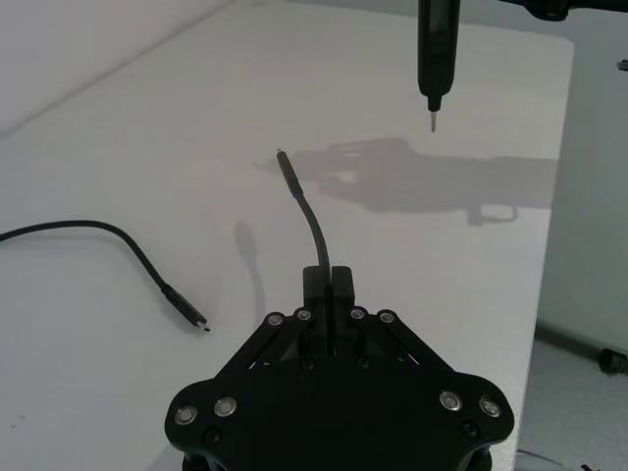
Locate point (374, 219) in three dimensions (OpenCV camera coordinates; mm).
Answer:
(49, -14, 307)

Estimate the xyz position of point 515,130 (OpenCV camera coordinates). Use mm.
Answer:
(204, -108, 387)

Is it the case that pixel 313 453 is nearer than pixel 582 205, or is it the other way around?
pixel 313 453

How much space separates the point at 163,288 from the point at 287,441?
20.0cm

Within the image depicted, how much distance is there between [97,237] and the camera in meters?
0.31

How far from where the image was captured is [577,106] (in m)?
0.69

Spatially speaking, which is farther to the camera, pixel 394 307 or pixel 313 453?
pixel 394 307

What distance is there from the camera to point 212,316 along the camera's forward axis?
253 mm

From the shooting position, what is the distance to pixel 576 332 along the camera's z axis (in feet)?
3.48

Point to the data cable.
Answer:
(312,224)

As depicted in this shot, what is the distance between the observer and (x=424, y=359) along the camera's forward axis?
125mm

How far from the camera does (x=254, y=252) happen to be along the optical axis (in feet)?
0.95

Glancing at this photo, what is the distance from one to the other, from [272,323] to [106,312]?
171 mm

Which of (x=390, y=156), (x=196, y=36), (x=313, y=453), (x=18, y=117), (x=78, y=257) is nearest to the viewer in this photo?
(x=313, y=453)

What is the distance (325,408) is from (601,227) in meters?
0.96

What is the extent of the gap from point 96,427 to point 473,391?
7.96 inches

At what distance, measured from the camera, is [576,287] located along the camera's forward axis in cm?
96.1

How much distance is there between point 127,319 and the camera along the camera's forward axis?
0.25 metres
